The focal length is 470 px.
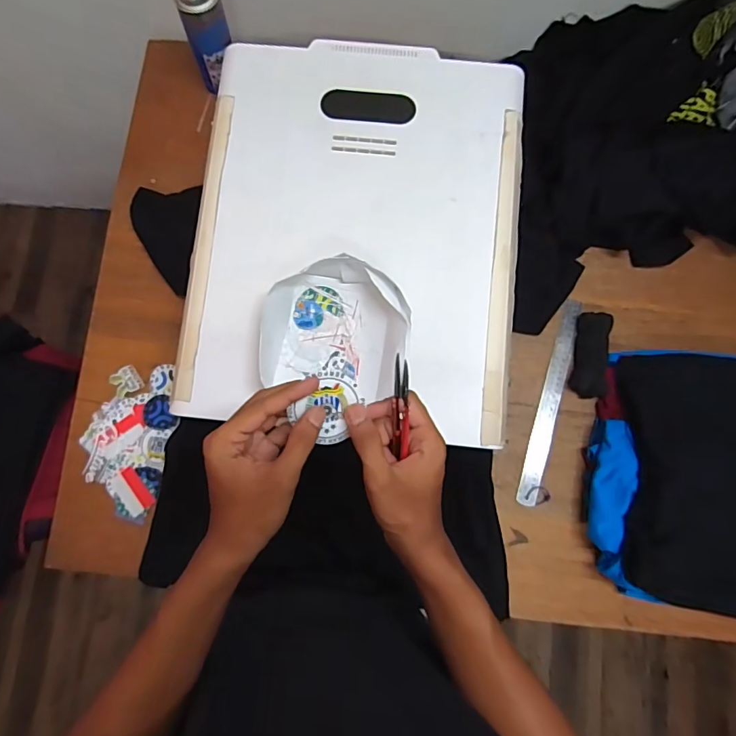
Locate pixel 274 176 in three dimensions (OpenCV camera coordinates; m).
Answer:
(-0.122, -0.247, 0.592)

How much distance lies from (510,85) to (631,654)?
1.568 metres

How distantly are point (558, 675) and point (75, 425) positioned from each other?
151.6cm

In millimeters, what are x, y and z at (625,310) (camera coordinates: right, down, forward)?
(397, -90, 760)

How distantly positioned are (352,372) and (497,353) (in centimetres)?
17.6

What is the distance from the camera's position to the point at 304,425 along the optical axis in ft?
1.188

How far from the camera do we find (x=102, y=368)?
27.50 inches

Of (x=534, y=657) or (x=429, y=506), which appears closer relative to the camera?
(x=429, y=506)

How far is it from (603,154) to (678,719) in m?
1.599

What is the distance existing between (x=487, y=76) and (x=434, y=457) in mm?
523

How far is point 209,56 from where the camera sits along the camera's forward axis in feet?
2.372

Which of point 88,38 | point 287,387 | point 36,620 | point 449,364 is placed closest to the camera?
point 287,387

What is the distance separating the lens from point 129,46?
111.0 cm

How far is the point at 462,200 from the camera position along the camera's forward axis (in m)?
0.592

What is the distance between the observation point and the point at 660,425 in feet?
2.097

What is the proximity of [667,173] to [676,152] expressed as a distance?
0.091 ft

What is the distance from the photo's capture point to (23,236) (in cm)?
152.2

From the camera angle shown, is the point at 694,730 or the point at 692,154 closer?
the point at 692,154

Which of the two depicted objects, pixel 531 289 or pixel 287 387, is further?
pixel 531 289

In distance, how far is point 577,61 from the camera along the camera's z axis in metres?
0.762

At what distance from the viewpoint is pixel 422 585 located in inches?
15.08

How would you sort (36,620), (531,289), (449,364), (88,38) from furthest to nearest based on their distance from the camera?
(36,620) → (88,38) → (531,289) → (449,364)

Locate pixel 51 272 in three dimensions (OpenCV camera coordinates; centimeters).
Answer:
(-108.9, -32.7, 152.0)
